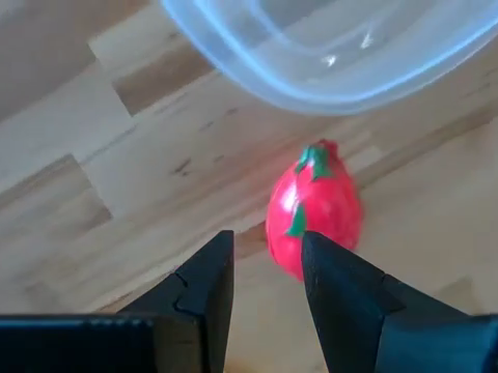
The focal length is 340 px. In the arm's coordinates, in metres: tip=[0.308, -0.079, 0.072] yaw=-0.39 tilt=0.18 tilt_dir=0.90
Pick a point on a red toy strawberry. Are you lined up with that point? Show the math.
Red toy strawberry: at (314, 216)
Going straight down, the gripper lands at: (254, 194)
Error right in the picture ~ 0.023 m
Error up in the picture ~ -0.001 m
Picture right, in the arm's axes = (cos(yaw), sin(yaw)) = (cos(-0.39), sin(-0.39)) = (0.925, -0.380)
Picture up, in the arm's axes = (-sin(yaw), cos(yaw)) = (0.380, 0.925)
Move = error right * picture right + error up * picture up = 0.023 * (0.925, -0.380) + (-0.001) * (0.380, 0.925) = (0.021, -0.010) m
Target = tip + move = (0.308, -0.079) + (0.021, -0.010) = (0.329, -0.089) m
Distance to move = sqrt(0.021**2 + (-0.010)**2) = 0.023 m
Lined up (within 0.02 m)? 0.023 >= 0.02, so no
